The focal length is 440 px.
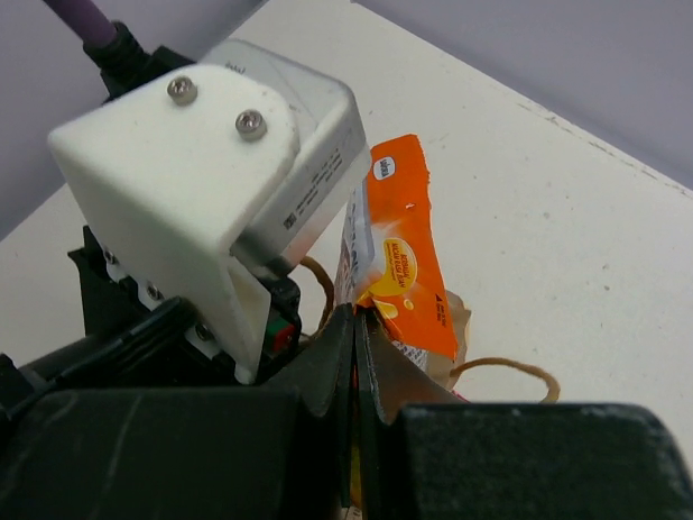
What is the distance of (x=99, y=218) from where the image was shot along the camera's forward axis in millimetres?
105

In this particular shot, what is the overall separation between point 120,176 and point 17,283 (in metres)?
0.45

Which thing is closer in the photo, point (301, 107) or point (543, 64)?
point (301, 107)

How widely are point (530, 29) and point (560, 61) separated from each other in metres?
0.06

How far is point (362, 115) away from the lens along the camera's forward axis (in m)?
0.56

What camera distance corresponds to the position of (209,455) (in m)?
0.03

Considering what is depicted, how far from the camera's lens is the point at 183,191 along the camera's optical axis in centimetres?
7.9

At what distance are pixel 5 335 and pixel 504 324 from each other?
487 millimetres

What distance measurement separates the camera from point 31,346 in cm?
40.8

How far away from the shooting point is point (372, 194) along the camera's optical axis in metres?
0.16

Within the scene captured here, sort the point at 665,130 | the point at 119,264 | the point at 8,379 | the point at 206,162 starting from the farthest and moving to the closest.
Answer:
the point at 665,130 > the point at 119,264 > the point at 8,379 > the point at 206,162

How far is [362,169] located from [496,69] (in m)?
0.60

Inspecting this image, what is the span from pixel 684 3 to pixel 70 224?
673 millimetres

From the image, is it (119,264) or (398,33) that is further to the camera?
(398,33)

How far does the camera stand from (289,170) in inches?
3.32

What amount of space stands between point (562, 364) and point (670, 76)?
35.9 centimetres

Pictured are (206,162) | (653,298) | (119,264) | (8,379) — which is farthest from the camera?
(653,298)

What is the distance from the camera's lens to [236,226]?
7.9 centimetres

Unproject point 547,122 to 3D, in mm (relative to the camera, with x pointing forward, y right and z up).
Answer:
(587, 273, 185)

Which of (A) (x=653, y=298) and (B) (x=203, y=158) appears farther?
(A) (x=653, y=298)

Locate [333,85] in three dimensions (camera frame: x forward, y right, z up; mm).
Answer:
(90, -3, 36)

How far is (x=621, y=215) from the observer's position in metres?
0.54

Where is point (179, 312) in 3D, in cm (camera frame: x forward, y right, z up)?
(11.0, -4.1, -1.3)
